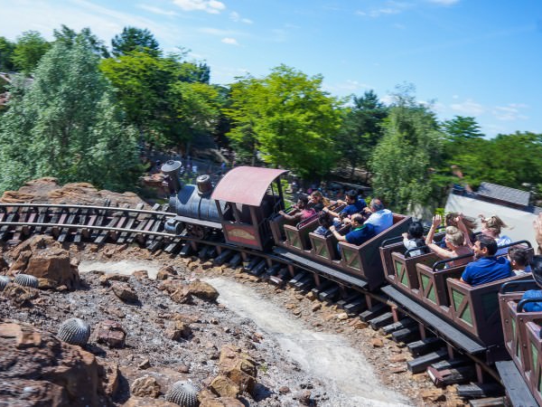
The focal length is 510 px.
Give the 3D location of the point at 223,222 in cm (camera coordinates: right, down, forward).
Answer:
(-137, 56, 1455)

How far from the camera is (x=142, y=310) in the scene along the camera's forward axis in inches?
386

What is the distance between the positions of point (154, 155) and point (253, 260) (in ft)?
111

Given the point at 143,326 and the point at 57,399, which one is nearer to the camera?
the point at 57,399

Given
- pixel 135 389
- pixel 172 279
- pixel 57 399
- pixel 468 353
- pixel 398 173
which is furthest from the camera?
pixel 398 173

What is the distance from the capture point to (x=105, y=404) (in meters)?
5.59

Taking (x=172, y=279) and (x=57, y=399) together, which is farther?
(x=172, y=279)

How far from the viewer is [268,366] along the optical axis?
869 cm

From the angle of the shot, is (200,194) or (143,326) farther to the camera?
(200,194)

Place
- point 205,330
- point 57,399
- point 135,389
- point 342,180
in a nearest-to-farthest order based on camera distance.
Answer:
1. point 57,399
2. point 135,389
3. point 205,330
4. point 342,180

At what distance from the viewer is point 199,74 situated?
78.2m

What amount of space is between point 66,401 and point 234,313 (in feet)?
22.1

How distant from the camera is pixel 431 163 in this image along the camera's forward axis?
110 feet

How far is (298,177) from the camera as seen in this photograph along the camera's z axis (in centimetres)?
3870

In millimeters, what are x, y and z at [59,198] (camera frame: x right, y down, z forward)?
(-8359, -197, 19736)

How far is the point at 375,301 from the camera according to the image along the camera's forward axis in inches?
452

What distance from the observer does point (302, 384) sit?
8.14 m

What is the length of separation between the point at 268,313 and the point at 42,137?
20.4 meters

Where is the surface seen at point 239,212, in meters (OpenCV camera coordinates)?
(-0.88, 0.24, 14.22)

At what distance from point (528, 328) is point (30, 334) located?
5.45 m

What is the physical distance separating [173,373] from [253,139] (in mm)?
34208

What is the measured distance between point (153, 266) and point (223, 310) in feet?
16.1

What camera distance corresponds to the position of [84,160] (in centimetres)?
2727
